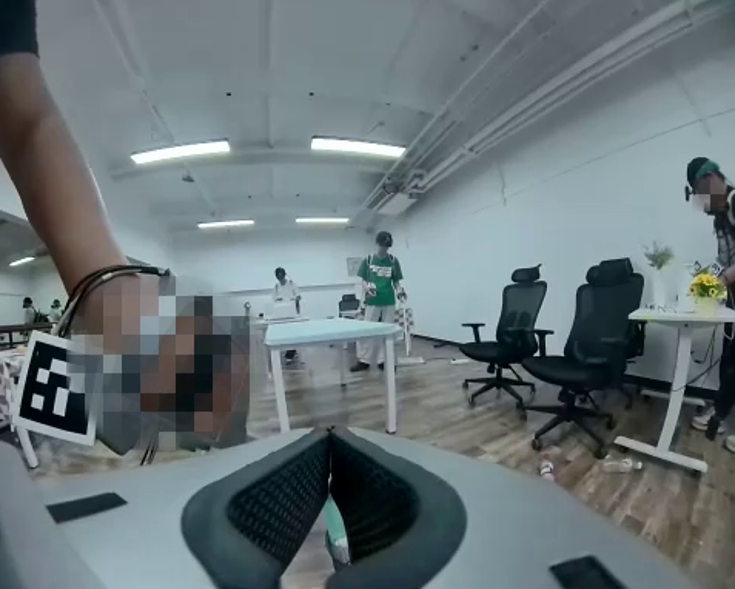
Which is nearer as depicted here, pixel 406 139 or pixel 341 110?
pixel 341 110

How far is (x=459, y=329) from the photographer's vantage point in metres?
3.929

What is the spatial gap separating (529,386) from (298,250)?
5.662m

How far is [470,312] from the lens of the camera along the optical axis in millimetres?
3712

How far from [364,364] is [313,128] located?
3.605 meters

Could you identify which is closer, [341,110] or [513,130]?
[513,130]

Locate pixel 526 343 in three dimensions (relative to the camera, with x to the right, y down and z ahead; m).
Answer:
(1.322, 0.376, 1.754)

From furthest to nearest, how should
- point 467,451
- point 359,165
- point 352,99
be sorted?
1. point 359,165
2. point 352,99
3. point 467,451

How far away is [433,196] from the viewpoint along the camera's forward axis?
4.377 metres

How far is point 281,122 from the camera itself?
9.411ft

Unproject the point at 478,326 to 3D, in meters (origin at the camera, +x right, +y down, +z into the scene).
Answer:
(1.079, 0.292, 2.177)

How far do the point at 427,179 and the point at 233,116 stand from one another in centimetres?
307.5

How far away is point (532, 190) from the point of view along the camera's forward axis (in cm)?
257.1

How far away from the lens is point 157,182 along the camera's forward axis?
304.8cm

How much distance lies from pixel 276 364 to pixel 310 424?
28.97 inches

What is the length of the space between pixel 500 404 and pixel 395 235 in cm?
473.0

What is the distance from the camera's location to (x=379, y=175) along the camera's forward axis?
4516mm

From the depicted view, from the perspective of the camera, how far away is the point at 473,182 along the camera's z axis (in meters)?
3.448

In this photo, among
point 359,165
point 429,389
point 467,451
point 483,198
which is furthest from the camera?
point 359,165

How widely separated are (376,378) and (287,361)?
1704 mm

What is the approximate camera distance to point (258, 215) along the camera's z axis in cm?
521.2

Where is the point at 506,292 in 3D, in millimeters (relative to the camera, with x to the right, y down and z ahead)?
(1419, -39, 2260)
